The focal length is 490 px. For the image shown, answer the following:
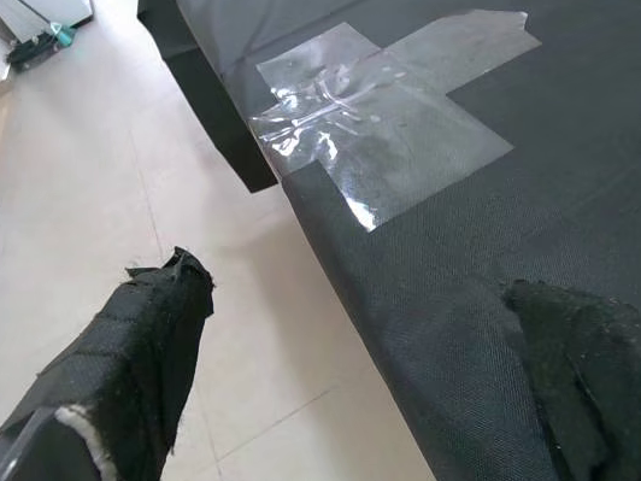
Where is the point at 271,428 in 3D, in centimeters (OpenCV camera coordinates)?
(-8.6, 33.2, 87.3)

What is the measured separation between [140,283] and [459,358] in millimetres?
86

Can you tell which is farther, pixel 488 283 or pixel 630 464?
pixel 488 283

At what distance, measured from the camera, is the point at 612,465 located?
2.70 inches

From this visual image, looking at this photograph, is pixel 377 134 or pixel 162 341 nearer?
pixel 162 341

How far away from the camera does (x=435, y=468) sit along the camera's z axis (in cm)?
11.9

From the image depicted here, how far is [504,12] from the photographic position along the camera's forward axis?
23.8cm

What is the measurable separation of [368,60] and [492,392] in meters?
0.189

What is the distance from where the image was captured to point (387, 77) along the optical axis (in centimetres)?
23.8

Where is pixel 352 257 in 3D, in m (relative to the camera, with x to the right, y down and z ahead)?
(0.011, 0.006, 0.170)

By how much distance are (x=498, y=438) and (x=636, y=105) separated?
0.130 meters

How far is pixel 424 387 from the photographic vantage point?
13.0 centimetres

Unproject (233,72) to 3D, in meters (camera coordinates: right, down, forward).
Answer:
(-0.055, -0.106, 0.309)

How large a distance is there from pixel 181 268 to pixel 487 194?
0.371 ft

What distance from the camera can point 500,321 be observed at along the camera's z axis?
13.4 centimetres

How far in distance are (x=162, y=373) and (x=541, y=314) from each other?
0.222ft

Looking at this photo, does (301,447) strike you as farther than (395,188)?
Yes

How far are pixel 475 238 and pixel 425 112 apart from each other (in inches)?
2.97

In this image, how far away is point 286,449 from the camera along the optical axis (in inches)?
33.22

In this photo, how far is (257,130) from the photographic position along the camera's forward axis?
0.251 metres

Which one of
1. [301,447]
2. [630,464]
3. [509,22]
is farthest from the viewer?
[301,447]

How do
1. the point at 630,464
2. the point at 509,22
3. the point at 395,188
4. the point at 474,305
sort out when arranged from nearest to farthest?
1. the point at 630,464
2. the point at 474,305
3. the point at 395,188
4. the point at 509,22

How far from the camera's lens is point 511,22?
230 mm
